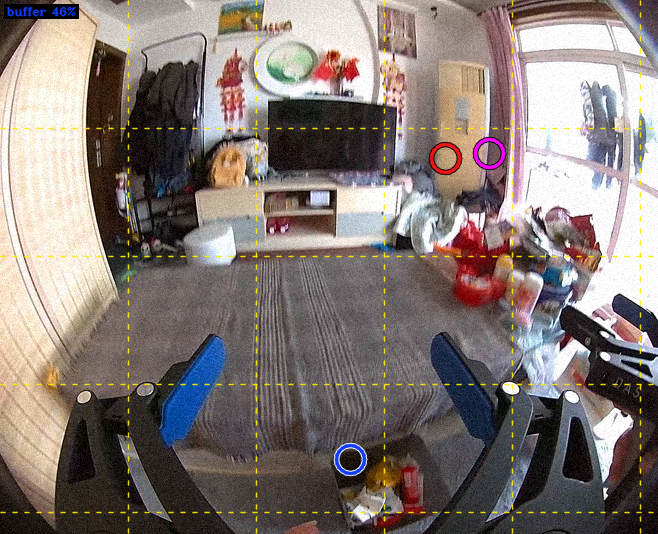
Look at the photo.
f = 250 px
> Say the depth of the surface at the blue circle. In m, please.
~0.38 metres
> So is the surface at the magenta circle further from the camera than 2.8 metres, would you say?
Nope
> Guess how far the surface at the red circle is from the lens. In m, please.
~1.89 metres
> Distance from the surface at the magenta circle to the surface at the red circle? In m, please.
~0.46 metres
